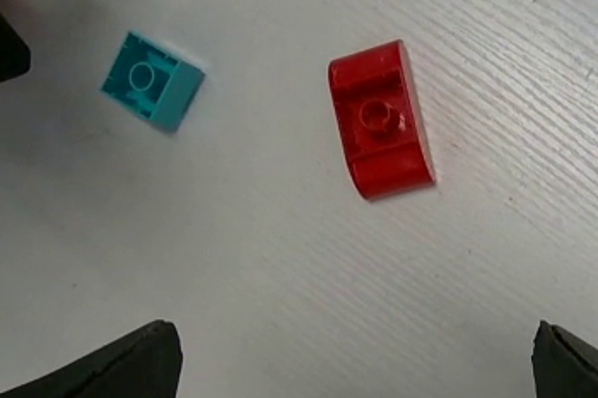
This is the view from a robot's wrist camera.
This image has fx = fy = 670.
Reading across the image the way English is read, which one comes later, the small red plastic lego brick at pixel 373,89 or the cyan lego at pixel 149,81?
The small red plastic lego brick

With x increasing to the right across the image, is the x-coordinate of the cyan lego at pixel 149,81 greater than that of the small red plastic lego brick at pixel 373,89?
No

